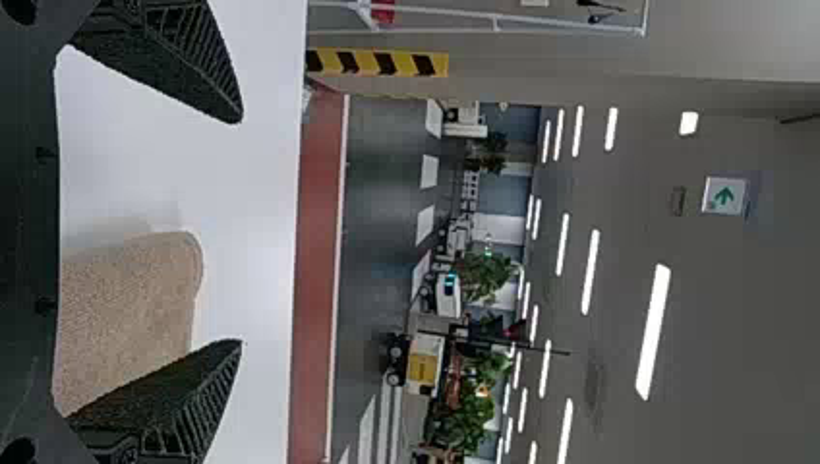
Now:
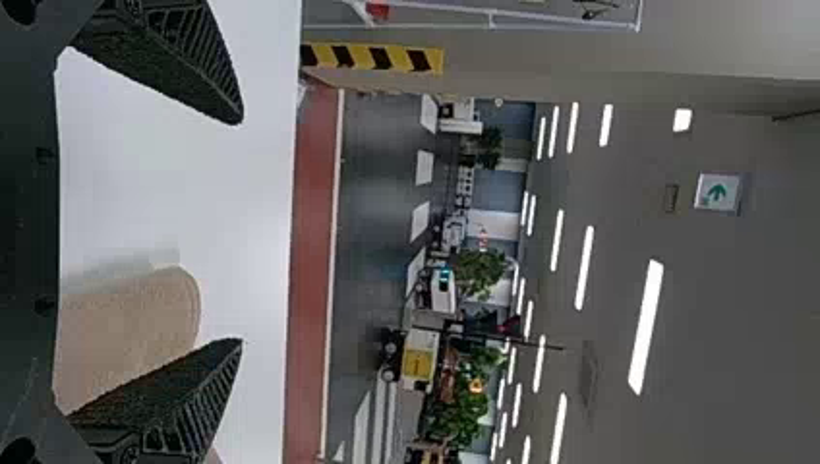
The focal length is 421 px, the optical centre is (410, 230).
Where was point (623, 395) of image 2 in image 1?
[630, 400]
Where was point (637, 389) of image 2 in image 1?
[644, 395]
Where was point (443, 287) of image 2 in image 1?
[449, 291]
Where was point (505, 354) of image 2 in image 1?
[511, 359]
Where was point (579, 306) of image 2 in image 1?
[585, 310]
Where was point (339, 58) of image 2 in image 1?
[344, 64]
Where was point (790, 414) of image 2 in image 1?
[801, 421]
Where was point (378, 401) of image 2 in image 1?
[383, 405]
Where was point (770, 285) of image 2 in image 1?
[779, 289]
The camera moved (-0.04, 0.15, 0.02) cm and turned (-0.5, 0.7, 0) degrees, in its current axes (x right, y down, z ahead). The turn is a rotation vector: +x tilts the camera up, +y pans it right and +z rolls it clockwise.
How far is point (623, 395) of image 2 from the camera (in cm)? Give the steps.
Same point in image 1: (630, 400)
Lens distortion: small
Without the rotation = (630, 400) rotated by (0.5, -0.7, 0) degrees = (623, 395)
Parallax in x = 623 − 623 = 0 px, too small to triangulate
Depth by eye ≈ 423.0 cm
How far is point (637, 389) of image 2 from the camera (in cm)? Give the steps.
Same point in image 1: (644, 395)
Lens distortion: small
Without the rotation = (644, 395) rotated by (0.5, -0.7, 0) degrees = (637, 390)
Parallax in y = 390 − 389 = 1 px, too small to triangulate
Depth by eye ≈ 382.3 cm
